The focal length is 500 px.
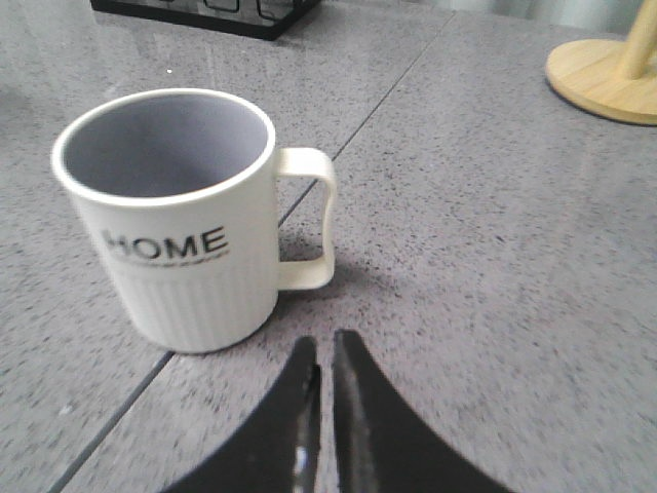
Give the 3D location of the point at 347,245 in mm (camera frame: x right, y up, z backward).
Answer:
(13, -7, -291)

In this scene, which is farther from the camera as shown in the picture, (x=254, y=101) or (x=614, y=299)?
(x=254, y=101)

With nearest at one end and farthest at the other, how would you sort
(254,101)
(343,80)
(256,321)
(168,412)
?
(168,412)
(256,321)
(254,101)
(343,80)

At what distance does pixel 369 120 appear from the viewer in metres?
0.393

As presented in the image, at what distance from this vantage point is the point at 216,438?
209 millimetres

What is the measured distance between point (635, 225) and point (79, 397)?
0.314 metres

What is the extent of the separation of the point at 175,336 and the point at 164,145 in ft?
0.281

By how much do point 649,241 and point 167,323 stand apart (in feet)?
0.880

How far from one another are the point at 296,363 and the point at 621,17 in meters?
0.562

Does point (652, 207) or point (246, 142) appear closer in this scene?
point (246, 142)

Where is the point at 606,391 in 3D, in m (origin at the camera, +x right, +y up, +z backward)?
(0.124, -0.069, -0.225)

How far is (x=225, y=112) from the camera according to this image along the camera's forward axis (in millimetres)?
219

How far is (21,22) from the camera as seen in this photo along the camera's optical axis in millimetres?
531

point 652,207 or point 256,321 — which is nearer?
point 256,321

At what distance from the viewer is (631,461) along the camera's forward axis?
0.202 meters

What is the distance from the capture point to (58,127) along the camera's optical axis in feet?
1.254

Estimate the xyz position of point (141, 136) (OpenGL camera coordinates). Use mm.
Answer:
(-80, 43, -221)

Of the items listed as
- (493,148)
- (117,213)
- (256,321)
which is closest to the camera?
(117,213)

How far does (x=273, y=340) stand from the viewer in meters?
0.243

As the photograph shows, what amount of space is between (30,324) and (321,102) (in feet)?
0.867

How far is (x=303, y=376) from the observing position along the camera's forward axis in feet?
0.296

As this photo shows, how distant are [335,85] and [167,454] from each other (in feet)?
1.061

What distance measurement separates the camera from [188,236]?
0.181 meters
